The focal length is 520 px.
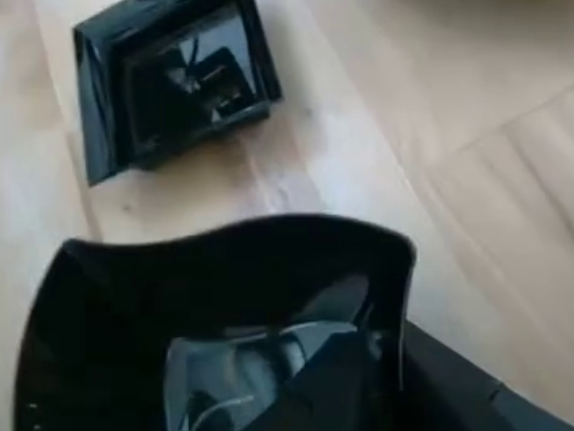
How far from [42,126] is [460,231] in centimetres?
15.3

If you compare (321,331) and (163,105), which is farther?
(163,105)

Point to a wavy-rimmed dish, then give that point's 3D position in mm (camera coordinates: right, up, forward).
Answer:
(212, 331), at (-18, -28, 124)

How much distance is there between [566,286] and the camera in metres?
0.111

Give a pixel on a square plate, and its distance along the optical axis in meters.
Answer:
(176, 63), 0.171 meters

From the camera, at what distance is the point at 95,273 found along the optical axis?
13.1cm

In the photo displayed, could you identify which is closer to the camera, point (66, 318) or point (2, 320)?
point (66, 318)

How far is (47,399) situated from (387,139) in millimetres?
106

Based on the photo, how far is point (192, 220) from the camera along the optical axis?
156 mm

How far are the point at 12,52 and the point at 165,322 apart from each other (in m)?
0.152

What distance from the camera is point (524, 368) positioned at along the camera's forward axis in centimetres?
10.8

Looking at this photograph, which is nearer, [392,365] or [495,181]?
[392,365]

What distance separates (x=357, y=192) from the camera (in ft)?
0.455

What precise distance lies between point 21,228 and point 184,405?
0.098 metres

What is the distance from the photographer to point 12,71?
21.5cm

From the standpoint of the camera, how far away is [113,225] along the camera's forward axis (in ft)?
0.550

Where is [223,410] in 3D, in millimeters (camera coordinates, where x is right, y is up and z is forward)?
(-14, -44, 117)

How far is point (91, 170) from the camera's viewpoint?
0.167 meters

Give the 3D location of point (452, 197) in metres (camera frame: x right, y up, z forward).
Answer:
(0.041, 0.004, 0.128)
